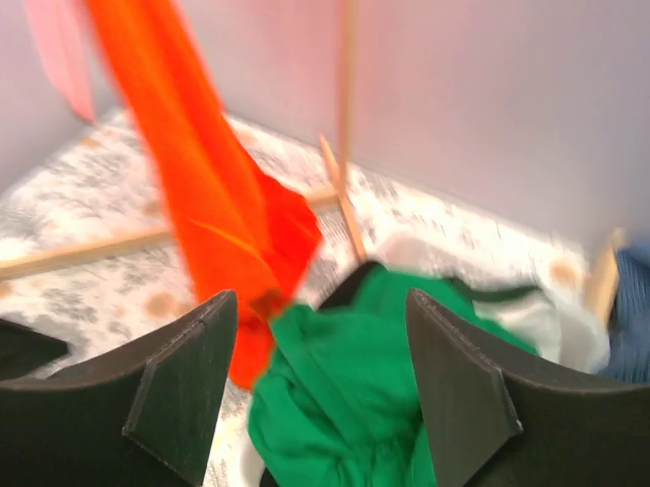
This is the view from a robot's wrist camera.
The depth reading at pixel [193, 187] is 21cm.
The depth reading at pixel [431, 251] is 60cm.
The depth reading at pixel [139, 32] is 18cm.
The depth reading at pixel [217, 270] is 25cm.
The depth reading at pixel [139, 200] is 67cm.
